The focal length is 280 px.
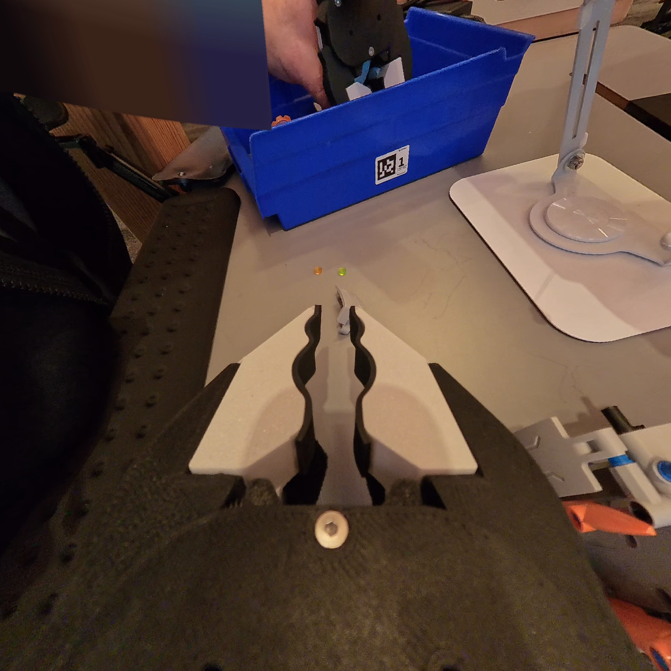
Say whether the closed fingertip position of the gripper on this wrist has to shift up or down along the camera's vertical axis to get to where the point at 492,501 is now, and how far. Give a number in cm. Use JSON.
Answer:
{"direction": "down", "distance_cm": 4.9}

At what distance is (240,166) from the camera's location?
314mm

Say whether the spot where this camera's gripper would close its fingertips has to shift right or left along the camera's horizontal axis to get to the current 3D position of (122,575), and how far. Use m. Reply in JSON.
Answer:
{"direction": "left", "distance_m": 0.036}

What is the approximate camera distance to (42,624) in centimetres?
14.3

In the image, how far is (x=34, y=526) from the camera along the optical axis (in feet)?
0.553

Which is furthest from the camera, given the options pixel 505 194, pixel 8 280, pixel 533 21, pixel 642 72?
pixel 533 21

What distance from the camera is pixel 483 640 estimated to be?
0.126ft

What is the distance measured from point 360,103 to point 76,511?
359mm

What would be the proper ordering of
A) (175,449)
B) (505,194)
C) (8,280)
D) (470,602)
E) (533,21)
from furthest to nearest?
(533,21) > (505,194) > (8,280) > (175,449) > (470,602)

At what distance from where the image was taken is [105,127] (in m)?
0.498

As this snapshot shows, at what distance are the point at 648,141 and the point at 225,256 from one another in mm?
491

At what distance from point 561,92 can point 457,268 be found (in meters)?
0.385

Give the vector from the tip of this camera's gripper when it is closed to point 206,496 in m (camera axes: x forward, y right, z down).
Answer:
(-0.095, -0.027, 0.048)

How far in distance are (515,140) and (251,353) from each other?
1.449 feet

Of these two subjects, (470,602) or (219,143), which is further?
(219,143)

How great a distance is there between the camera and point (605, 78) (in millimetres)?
407

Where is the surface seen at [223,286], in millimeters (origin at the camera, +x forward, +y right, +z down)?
(287, -114, -50)

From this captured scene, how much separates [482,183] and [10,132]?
409 mm

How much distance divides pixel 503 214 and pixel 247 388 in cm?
31.0

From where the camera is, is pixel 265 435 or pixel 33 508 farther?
pixel 33 508

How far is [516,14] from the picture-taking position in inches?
19.99

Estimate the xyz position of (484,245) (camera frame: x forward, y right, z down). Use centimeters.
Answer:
(26.8, 14.2, -8.5)

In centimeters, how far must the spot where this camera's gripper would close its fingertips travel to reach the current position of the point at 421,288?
12.8

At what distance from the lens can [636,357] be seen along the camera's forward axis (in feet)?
0.635

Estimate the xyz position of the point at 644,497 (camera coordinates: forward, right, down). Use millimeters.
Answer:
(80, 87, 46)

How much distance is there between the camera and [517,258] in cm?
25.0

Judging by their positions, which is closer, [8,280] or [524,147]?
[8,280]
